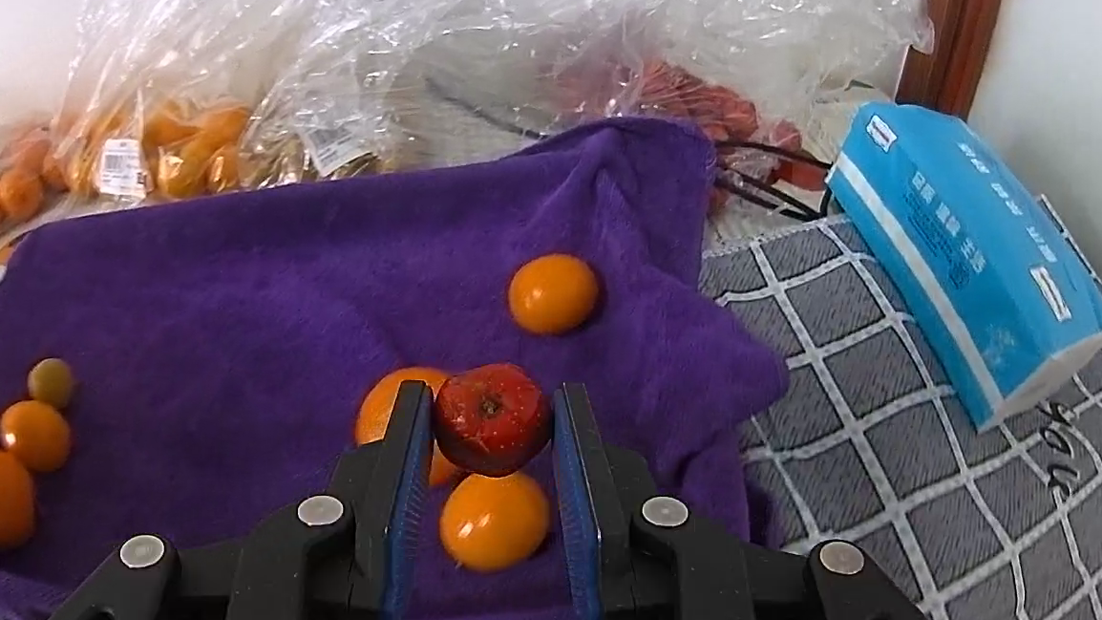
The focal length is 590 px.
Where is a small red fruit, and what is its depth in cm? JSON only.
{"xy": [489, 412], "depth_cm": 11.0}
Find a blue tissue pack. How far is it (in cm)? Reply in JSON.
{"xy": [913, 197], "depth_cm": 21.2}
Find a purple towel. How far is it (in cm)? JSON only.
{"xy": [223, 334], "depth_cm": 24.9}
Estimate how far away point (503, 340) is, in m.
0.240
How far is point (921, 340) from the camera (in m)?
0.203
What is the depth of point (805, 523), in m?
0.162
